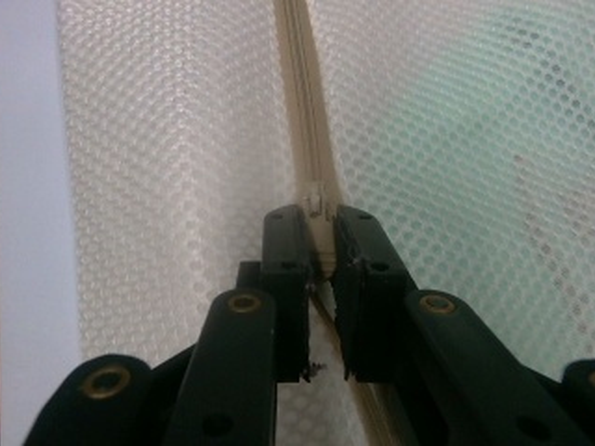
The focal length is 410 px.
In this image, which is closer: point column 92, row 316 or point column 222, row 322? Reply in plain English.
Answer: Of point column 92, row 316 and point column 222, row 322, the camera is closer to point column 222, row 322.
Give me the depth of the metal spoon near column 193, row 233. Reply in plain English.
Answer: I don't see a metal spoon.
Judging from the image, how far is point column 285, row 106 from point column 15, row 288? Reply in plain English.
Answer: The segment joining point column 285, row 106 and point column 15, row 288 has a length of 10.2 cm.
